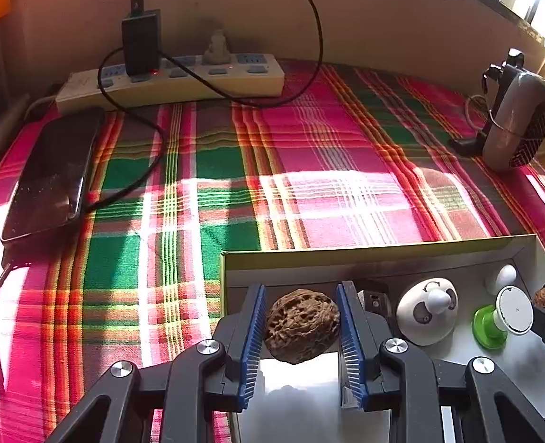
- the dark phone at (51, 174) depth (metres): 0.180
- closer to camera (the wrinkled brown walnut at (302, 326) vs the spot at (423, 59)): wrinkled brown walnut at (302, 326)
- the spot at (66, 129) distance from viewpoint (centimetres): 21.8
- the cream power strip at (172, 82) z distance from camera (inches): 10.2
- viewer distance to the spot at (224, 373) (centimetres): 7.3
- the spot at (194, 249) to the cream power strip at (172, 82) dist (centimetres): 18.8
